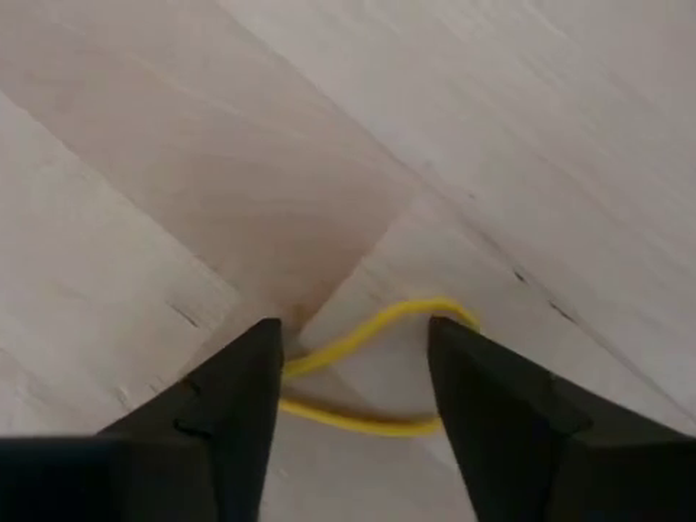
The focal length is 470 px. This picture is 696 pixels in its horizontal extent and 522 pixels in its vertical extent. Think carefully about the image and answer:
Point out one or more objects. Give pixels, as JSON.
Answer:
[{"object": "yellow rubber band", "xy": [390, 316]}]

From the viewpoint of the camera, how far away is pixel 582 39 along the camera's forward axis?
10.4cm

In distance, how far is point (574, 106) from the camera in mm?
105

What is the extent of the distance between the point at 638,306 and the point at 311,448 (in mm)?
80

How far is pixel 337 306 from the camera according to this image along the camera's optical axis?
0.342 feet

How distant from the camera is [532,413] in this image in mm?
66

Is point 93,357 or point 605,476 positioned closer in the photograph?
point 605,476

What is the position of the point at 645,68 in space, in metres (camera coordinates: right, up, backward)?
(0.064, 0.042, -0.106)

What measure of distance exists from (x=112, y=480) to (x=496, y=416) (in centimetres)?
5.9

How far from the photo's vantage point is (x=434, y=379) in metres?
0.103

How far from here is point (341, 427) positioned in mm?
105

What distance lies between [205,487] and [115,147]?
7.4 centimetres

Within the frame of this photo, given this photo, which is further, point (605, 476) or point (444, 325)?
point (444, 325)

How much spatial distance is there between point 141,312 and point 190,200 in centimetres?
2.7

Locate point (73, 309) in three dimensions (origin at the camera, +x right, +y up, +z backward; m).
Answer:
(-0.060, -0.011, -0.099)

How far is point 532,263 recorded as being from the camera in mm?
107

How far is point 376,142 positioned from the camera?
0.102m
